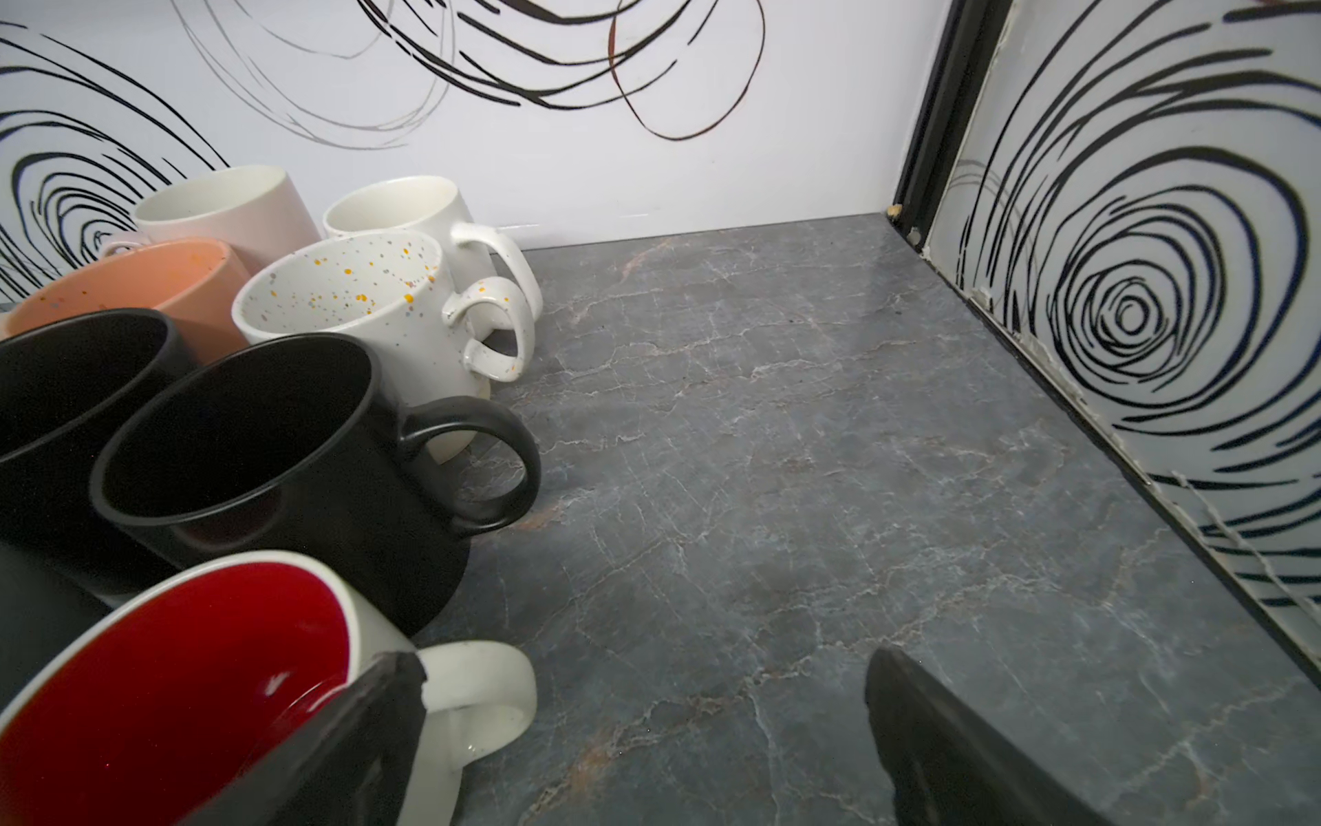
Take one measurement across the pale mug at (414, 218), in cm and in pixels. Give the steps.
Real span ≈ 12.7 cm
Opposite edges: (351, 193), (528, 265)
Apparent span = √((528 - 351)² + (265 - 193)²) = 191 px
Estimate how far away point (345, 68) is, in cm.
36.7
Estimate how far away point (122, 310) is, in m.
0.189
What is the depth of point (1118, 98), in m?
0.269
